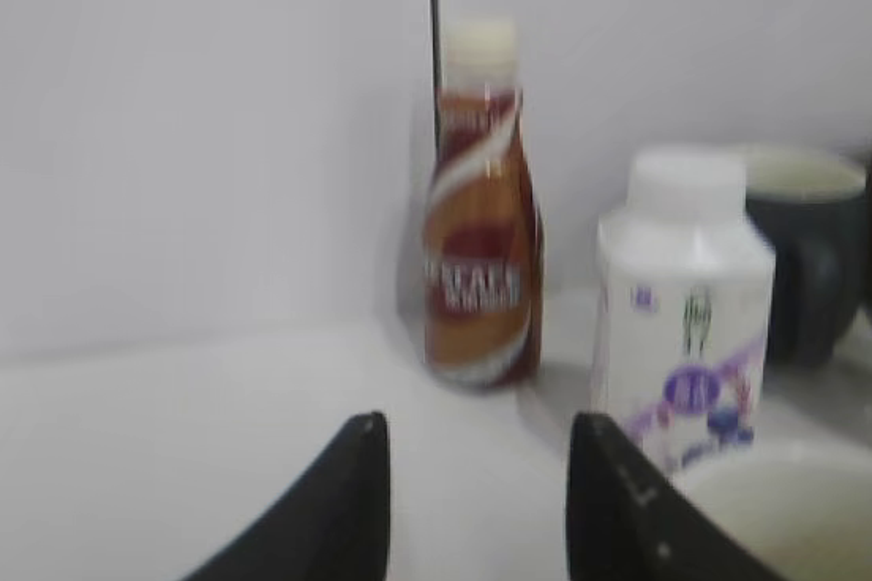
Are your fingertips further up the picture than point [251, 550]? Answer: yes
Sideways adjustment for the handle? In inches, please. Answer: 5.8 to the right
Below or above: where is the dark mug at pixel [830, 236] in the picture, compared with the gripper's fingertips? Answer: above
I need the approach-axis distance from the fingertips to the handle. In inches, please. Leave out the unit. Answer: 8.2
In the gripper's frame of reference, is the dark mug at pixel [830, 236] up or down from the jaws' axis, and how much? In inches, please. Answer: 1.7 down
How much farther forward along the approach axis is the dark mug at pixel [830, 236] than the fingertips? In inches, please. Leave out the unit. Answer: 9.1
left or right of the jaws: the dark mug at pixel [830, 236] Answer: right
